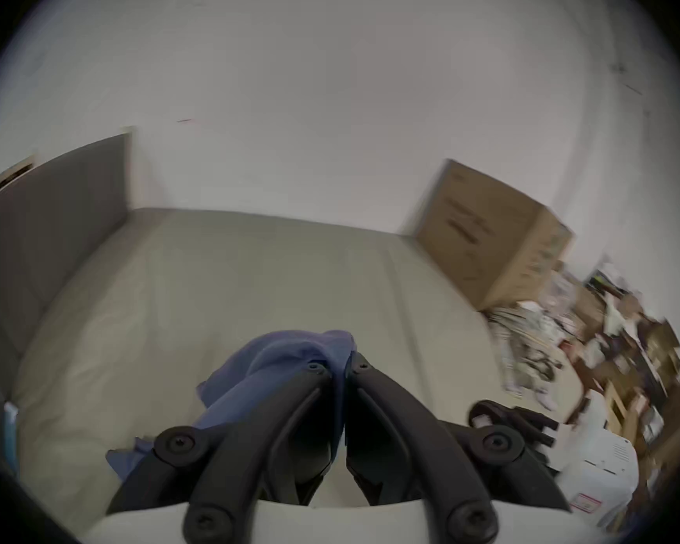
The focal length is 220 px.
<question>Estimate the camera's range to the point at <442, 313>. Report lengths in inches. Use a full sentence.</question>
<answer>The distance between the lens and the point at <442, 313> is 27.9 in.</answer>
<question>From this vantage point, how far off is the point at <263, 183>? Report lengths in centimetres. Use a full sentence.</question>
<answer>From where the picture was taken, the point at <263, 183> is about 87.3 cm away.</answer>
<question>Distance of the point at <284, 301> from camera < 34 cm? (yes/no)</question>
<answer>No</answer>
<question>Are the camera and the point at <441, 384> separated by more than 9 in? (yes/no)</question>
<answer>Yes</answer>
